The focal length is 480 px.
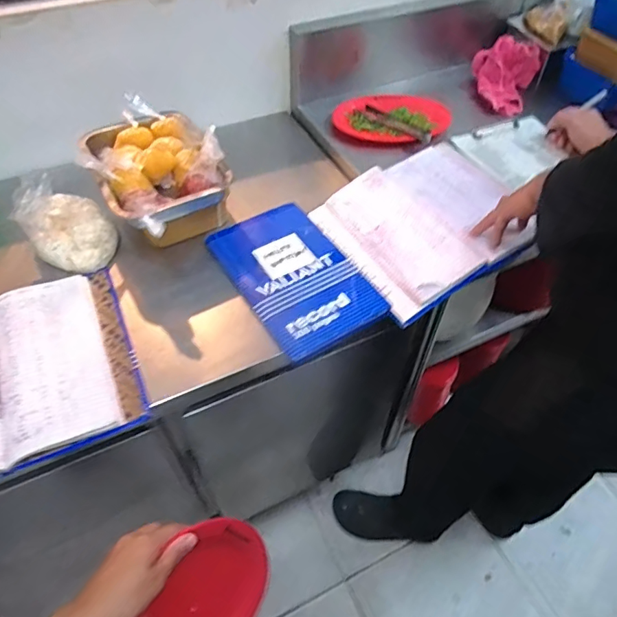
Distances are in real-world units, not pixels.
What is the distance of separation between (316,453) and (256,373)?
57.7cm

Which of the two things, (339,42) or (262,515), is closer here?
(339,42)

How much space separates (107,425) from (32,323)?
0.202m

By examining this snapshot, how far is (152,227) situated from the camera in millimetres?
667

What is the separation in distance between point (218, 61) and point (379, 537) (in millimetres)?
1223

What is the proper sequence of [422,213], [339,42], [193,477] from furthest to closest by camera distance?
[339,42]
[193,477]
[422,213]

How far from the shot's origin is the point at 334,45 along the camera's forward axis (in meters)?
1.037

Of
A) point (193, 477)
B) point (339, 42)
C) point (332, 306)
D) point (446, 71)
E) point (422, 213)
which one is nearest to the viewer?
point (332, 306)

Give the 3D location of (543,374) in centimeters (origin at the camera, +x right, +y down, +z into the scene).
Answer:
(34.3, 9.6, 70.3)

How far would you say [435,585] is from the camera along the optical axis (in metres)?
1.255

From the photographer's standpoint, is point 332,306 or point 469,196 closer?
point 332,306

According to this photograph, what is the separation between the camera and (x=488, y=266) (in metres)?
0.751

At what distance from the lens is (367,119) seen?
3.220 feet

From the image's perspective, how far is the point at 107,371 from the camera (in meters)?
0.664

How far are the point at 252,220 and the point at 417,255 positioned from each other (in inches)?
11.47

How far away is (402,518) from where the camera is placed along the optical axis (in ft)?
3.870

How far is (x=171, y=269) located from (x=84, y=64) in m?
0.436

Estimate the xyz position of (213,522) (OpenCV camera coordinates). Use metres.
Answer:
(-0.109, 0.245, 0.552)

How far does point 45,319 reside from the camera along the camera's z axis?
0.700 meters

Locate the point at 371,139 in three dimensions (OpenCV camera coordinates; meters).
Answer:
(0.127, -0.341, 0.969)

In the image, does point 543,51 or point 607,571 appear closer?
point 543,51

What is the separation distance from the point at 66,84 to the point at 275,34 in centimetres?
41.0

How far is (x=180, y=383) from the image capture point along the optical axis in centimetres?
66.3
